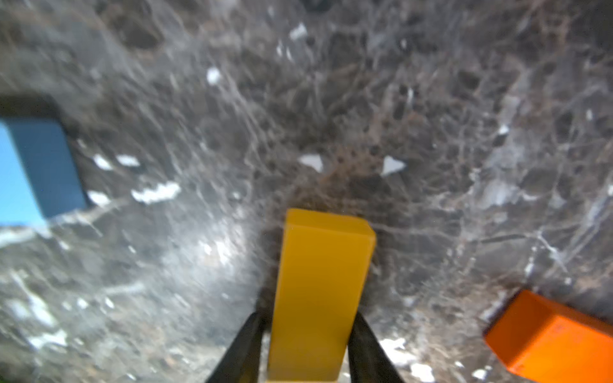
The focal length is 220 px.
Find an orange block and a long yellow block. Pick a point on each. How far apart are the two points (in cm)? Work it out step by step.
Orange block: pixel (552, 345), depth: about 8.2 cm
Long yellow block: pixel (324, 317), depth: about 7.5 cm
Gap in the image plane: about 9.0 cm
Depth gap = 8.2 - 7.5 = 0.7 cm
Distance = sqrt(gap in the image plane^2 + depth gap^2) = sqrt(9.0^2 + 0.7^2) = 9.0 cm
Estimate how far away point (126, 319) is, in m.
0.093
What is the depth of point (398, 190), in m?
0.077
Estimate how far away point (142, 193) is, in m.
0.076
